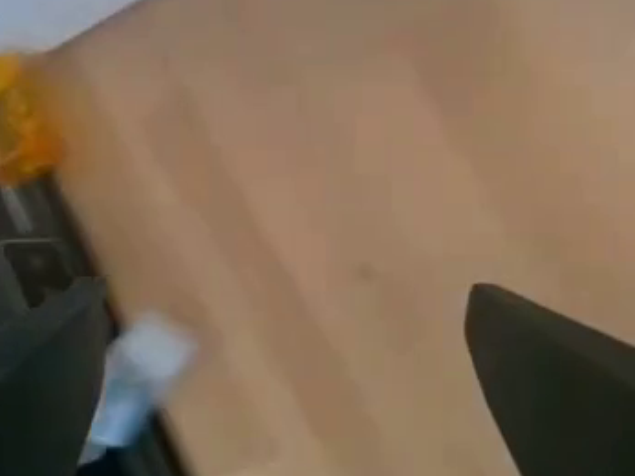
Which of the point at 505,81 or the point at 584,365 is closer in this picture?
the point at 584,365

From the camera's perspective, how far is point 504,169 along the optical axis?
0.260 meters

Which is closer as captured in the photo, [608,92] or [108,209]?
[608,92]

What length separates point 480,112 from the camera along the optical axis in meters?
0.263

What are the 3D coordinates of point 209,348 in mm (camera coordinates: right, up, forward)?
(-55, -56, 297)

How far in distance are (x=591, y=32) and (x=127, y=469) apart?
0.298 m

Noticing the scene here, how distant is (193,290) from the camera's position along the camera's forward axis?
30.0cm

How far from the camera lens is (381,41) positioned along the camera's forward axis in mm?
273

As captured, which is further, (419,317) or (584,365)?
(419,317)

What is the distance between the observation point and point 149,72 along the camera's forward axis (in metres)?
0.306

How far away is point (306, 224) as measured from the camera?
0.283 metres

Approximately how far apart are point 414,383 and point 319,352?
0.044 m

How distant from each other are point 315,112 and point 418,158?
0.172 ft

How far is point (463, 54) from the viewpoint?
10.40 inches

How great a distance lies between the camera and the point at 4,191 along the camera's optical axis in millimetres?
300

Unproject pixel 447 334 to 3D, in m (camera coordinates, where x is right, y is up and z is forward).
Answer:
(0.055, -0.041, 0.267)

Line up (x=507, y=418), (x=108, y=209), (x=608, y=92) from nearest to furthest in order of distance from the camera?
(x=507, y=418) → (x=608, y=92) → (x=108, y=209)

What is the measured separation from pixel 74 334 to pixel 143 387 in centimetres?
23.3

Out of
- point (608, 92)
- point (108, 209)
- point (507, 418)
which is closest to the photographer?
point (507, 418)

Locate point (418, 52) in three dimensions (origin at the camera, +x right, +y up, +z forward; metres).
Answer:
(0.044, 0.083, 0.269)

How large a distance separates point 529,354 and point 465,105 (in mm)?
190

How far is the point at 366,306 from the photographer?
27.6 centimetres

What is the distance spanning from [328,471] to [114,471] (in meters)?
0.115
